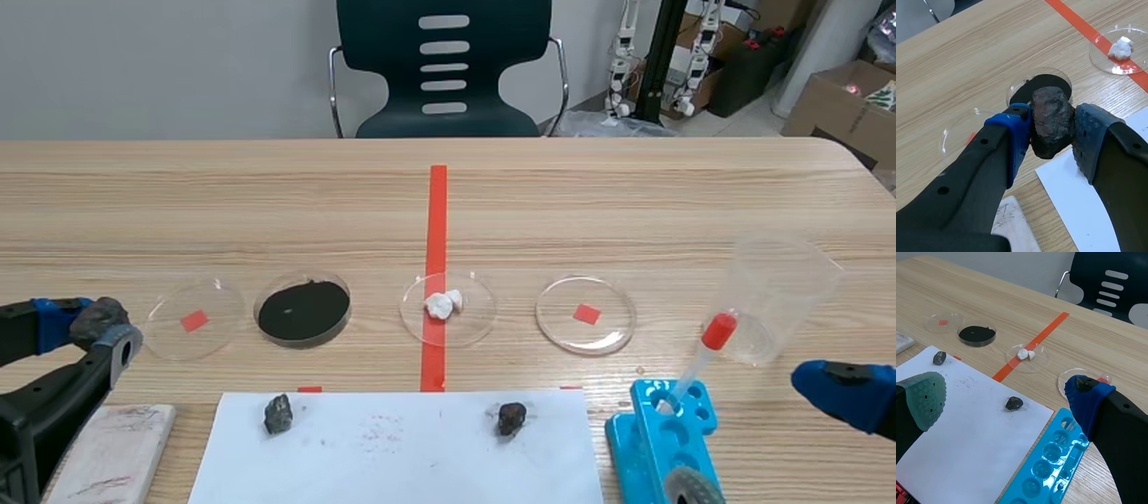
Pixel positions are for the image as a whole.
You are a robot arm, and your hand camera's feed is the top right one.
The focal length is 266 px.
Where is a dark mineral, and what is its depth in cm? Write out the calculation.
Pixel: (1049, 123)
Endpoints: (1052, 158), (1054, 86)
Span in the image = sqrt((1054 - 1052)^2 + (158 - 86)^2) = 72 px
Physical span ≈ 3.5 cm
Depth = focal length * physical span / span in the image = 266 * 3.5 / 72 = 12.9 cm
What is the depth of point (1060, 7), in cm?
44.6
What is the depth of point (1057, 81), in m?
0.350
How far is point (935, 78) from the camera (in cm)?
42.5
